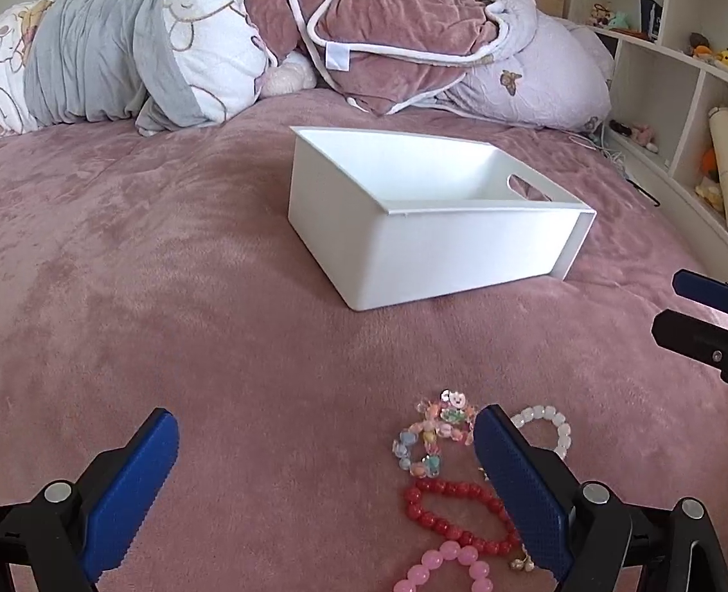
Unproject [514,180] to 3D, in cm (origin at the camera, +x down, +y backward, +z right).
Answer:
(-15.4, -48.7, 20.4)

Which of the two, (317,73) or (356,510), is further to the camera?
(317,73)

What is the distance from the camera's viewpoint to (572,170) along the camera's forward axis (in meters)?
0.699

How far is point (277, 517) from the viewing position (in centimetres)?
17.8

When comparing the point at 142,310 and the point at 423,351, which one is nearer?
the point at 142,310

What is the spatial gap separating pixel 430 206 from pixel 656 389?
0.290 metres

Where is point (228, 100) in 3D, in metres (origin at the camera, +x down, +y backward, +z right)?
(-0.349, -0.608, -0.232)

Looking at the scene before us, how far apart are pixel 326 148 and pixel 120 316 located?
252 mm

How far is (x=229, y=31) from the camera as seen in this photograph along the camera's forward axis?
531mm

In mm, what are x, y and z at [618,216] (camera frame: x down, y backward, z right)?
(-140, -584, 453)

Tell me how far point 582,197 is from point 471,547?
62.2 centimetres

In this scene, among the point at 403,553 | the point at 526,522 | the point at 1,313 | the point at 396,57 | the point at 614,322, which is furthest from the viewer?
the point at 396,57

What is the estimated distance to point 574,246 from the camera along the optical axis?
0.414 m

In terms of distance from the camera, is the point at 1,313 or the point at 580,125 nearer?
the point at 1,313

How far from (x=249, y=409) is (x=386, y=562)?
0.120 metres

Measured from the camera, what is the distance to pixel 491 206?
0.294 meters

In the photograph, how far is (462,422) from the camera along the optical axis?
0.861ft

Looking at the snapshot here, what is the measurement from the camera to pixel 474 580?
0.580 ft

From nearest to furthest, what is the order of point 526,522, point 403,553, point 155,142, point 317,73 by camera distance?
point 526,522 → point 403,553 → point 155,142 → point 317,73

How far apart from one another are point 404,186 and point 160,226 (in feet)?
0.905

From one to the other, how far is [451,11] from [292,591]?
0.954m

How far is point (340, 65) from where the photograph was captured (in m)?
0.738

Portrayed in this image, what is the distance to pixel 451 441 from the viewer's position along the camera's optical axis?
0.822 feet
